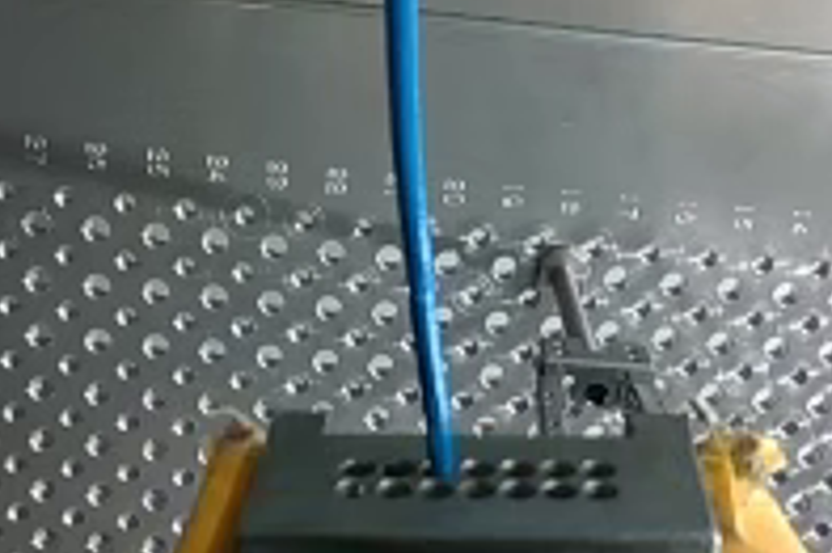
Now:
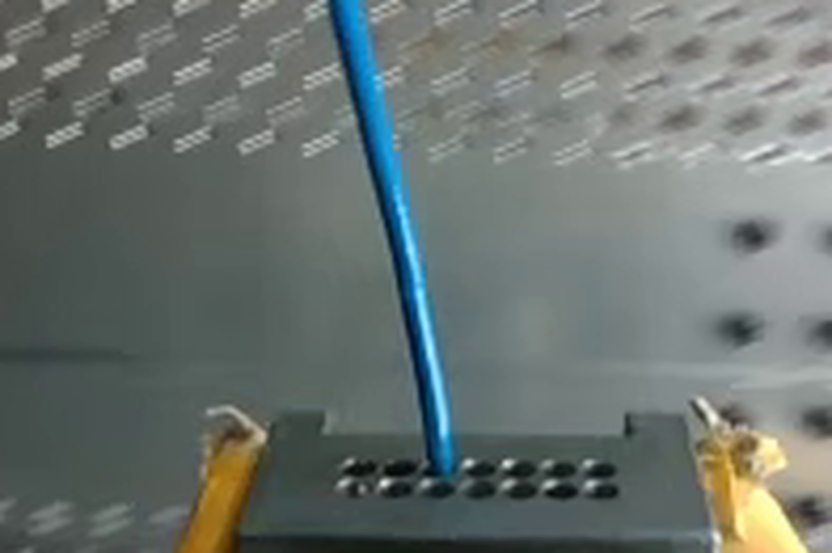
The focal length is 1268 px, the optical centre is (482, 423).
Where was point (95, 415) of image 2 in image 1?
[319, 71]
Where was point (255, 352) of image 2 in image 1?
[489, 14]
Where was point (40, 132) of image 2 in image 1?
out of view
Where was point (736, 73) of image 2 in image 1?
out of view
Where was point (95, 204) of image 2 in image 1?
out of view
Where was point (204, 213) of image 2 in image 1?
out of view
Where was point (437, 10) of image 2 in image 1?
out of view
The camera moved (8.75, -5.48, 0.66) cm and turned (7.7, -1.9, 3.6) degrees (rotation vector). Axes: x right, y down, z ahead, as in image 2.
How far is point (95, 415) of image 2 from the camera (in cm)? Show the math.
Same point in image 1: (319, 71)
Lens distortion: small
With the camera's turn undone = (319, 71) rotated by (-7.7, 1.9, -3.6) degrees = (350, 259)
Disparity in x = 350 - 95 = 255 px
Pixels from centre = 350 - 482 = -132 px
Depth = (focal length * move right - pixels from centre * move ahead) / disparity = (1268 * 8.75 - (-132) * 0.66) / 255 = (11095 - (-87.12)) / 255 = 11182.12 / 255 = 43.9 cm
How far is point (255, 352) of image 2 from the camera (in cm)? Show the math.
Same point in image 1: (489, 14)
Lens distortion: small
With the camera's turn undone = (489, 14) rotated by (-7.7, 1.9, -3.6) degrees = (511, 194)
Disparity in x = 511 - 255 = 256 px
Pixels from centre = 511 - 482 = 29 px
Depth = (focal length * move right - pixels from centre * move ahead) / disparity = (1268 * 8.75 - 29 * 0.66) / 256 = (11095 - 19.14) / 256 = 11075.86 / 256 = 43.3 cm
